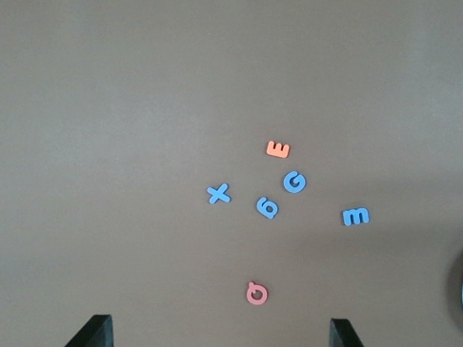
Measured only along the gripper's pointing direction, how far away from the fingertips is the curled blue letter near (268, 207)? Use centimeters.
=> 41.5
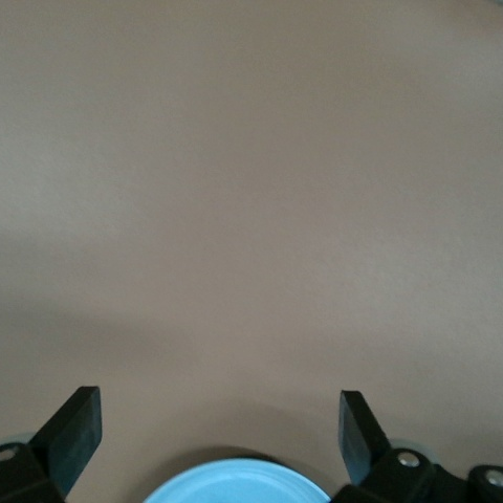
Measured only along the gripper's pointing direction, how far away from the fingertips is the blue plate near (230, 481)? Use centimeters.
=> 16.0
